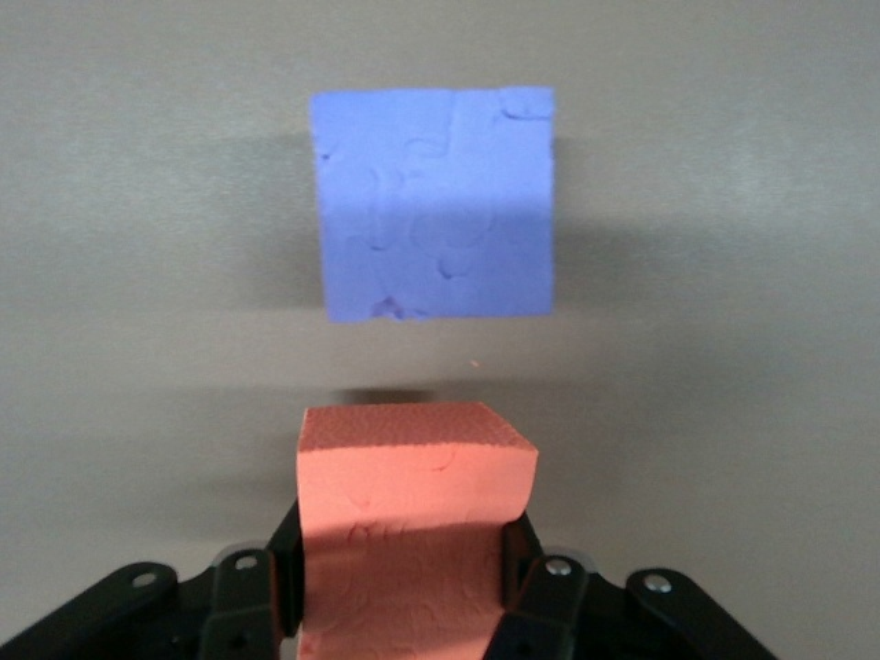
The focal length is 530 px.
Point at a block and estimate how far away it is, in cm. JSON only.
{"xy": [435, 178], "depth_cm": 13.7}
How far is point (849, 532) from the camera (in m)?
0.24
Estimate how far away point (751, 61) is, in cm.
19.3
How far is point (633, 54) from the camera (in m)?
0.19
